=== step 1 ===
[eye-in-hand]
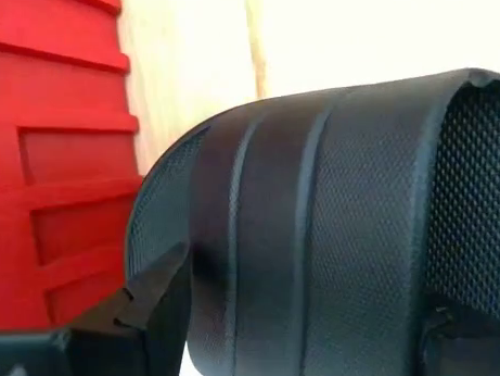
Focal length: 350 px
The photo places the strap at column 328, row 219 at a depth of 7.8cm.
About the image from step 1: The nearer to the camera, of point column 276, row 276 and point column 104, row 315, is point column 104, row 315.
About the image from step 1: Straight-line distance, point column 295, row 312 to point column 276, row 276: 0.9cm.
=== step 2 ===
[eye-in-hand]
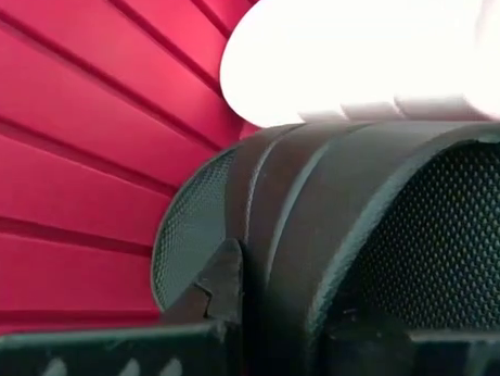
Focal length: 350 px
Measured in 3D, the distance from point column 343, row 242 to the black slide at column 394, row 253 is 5.9cm.
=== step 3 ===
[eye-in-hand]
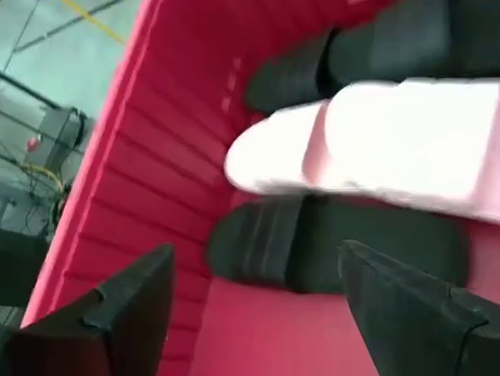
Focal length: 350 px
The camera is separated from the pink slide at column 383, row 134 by 27.0cm.
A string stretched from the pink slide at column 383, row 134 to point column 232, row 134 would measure 19.1cm.
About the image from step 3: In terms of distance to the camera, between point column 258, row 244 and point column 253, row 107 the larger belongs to point column 253, row 107.
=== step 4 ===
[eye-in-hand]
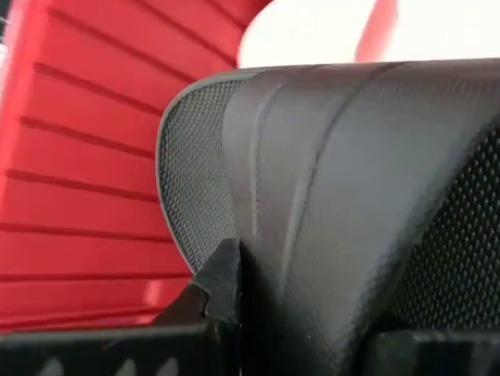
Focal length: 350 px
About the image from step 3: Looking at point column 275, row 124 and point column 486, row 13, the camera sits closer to point column 486, row 13.
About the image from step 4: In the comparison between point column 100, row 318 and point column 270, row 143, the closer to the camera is point column 270, row 143.
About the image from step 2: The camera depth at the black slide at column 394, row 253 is 11.6cm.
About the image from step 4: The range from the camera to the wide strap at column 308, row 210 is 7.2cm.
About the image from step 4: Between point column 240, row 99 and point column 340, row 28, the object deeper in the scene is point column 340, row 28.
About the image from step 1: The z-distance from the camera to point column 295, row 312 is 8.4cm.
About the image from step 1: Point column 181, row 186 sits 11.6cm from the camera.
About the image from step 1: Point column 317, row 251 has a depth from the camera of 8.0cm.
